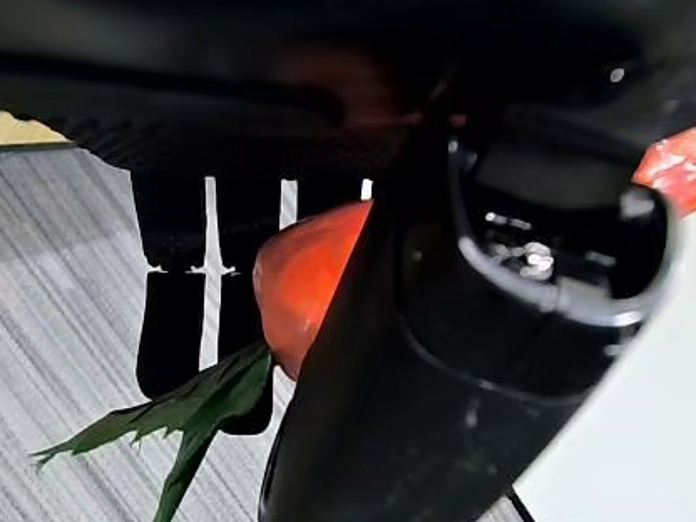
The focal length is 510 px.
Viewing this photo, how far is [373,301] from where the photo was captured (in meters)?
0.064

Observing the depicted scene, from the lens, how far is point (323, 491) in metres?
0.075

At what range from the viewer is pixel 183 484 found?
0.128 meters

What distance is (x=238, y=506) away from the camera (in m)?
0.963

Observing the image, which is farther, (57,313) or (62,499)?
(57,313)

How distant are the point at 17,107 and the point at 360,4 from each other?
4.3cm

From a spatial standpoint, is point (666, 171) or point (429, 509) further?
point (666, 171)

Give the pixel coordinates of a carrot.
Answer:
[310, 275]

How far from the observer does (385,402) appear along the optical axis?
2.55 inches

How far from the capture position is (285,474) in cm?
8.0

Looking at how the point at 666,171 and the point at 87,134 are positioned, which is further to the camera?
the point at 666,171

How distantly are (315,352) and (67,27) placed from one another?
0.050 meters

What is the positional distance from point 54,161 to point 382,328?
1.185m

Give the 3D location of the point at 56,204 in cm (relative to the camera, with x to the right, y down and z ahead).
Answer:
(-58.4, -11.2, 99.1)

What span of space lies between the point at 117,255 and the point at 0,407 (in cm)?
42.3

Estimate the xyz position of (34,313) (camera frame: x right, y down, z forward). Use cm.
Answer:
(-53.5, 9.0, 82.4)

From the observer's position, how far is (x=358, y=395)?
0.220 feet

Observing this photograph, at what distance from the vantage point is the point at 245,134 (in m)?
0.067
